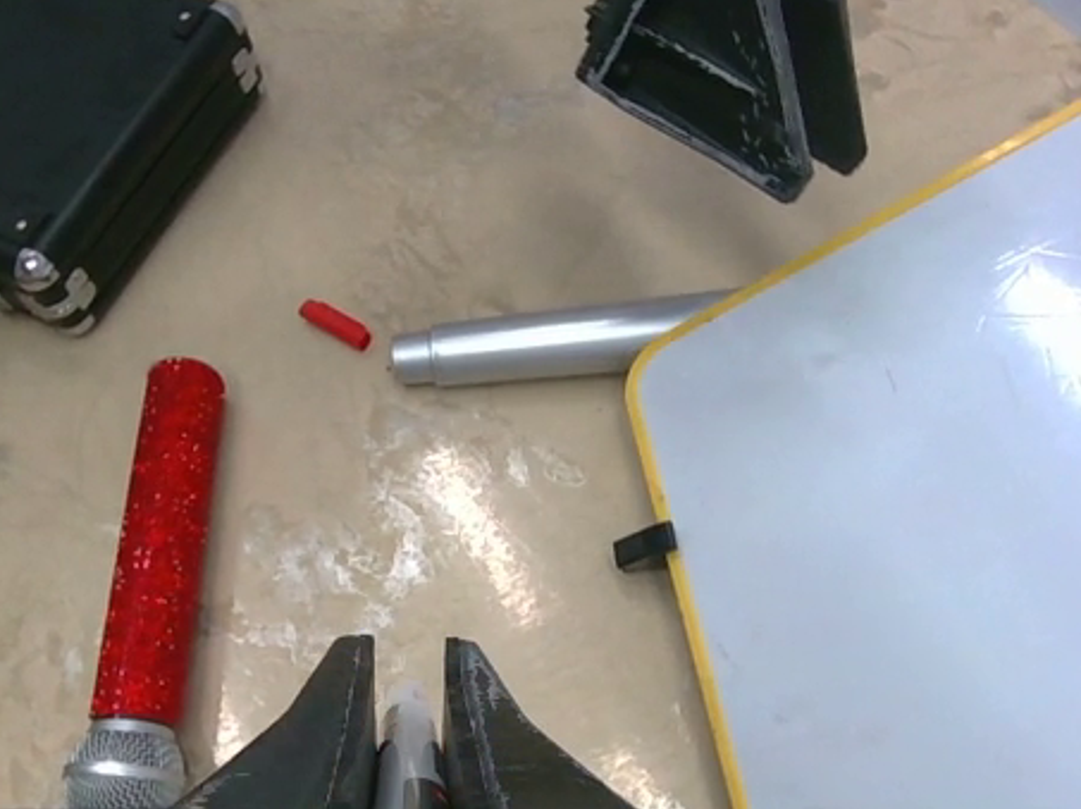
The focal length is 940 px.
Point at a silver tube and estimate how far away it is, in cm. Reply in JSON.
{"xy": [597, 340], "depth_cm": 44.6}
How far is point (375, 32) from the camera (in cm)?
58.8
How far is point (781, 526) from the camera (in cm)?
37.4
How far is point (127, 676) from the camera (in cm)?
40.7
